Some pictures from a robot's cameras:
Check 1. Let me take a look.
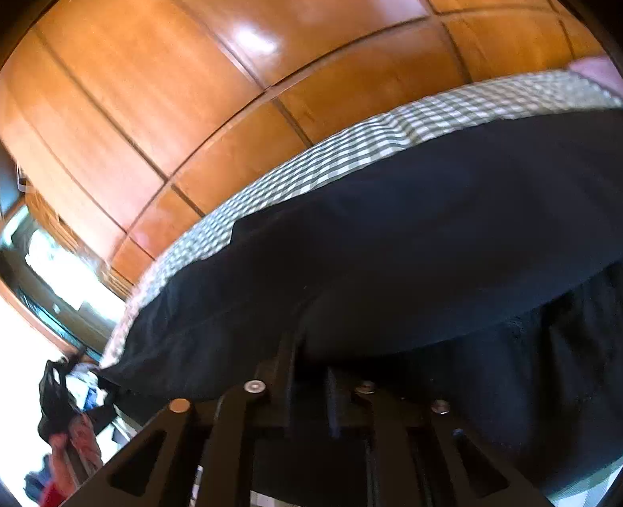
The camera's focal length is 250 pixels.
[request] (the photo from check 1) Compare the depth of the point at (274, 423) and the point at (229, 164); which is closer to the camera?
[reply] point at (274, 423)
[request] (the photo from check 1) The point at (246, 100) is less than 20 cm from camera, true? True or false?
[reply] False
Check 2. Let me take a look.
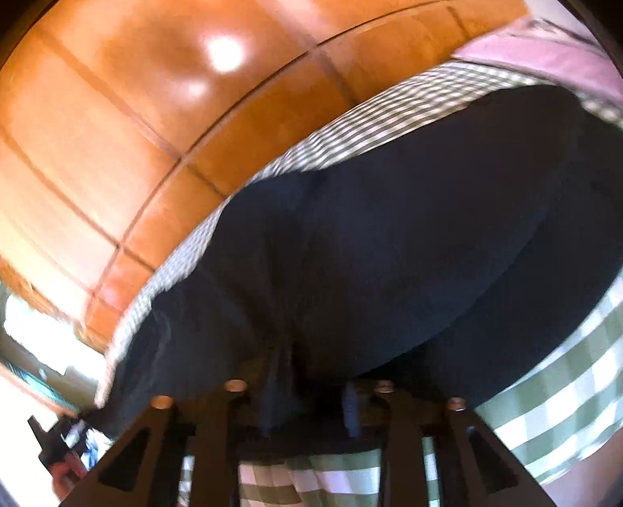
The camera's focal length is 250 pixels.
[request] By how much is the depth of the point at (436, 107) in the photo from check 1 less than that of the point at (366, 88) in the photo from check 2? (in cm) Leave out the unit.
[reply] 15.7
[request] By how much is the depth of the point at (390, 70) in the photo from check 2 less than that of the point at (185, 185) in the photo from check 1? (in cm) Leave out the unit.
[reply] 18.4
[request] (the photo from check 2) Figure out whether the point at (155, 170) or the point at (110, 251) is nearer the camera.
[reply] point at (155, 170)
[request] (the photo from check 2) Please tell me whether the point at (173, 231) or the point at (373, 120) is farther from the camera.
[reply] point at (173, 231)
